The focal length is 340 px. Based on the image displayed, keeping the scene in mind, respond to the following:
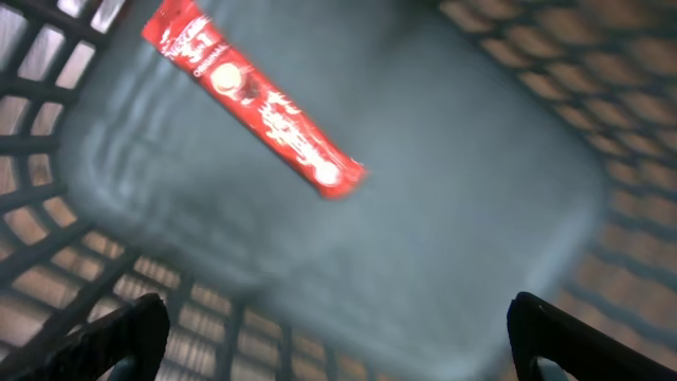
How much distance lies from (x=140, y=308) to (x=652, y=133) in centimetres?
30.0

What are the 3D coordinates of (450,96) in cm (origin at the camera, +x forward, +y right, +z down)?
(24.1, 7.8, -6.7)

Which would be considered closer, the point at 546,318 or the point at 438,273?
the point at 546,318

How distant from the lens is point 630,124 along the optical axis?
23.0 centimetres

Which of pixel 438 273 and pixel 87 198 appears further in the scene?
pixel 438 273

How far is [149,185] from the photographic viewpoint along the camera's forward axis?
0.214 m

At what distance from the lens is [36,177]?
18.3 centimetres

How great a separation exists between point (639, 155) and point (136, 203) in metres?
0.343

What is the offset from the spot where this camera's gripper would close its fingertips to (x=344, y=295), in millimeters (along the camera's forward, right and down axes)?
(152, 4, 41)

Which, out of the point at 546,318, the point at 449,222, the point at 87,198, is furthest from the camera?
the point at 449,222

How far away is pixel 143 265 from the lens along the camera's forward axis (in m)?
0.202

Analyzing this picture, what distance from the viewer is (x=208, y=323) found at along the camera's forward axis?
18.9 centimetres

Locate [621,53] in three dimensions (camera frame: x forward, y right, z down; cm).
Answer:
(19.6, 16.3, -8.0)

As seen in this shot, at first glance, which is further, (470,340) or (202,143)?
(470,340)

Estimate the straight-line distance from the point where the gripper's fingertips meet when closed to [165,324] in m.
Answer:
0.048

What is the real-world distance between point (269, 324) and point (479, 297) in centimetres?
16.5

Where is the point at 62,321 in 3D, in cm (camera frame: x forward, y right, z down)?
(14.2, -11.6, 5.4)

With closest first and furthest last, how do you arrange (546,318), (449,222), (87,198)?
(546,318) → (87,198) → (449,222)

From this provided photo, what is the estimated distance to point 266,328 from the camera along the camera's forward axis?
215 millimetres

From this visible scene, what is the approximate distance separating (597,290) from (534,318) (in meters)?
0.230

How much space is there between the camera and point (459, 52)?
0.236m

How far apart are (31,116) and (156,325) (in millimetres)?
160

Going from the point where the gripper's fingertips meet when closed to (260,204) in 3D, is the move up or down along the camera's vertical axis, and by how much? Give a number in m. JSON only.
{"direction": "up", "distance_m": 0.025}

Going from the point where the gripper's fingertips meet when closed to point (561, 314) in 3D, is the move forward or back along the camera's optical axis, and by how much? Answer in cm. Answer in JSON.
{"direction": "back", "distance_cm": 1.7}

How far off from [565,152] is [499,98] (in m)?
0.072

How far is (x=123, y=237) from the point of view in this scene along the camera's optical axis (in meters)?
0.212

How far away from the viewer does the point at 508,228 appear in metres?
0.268
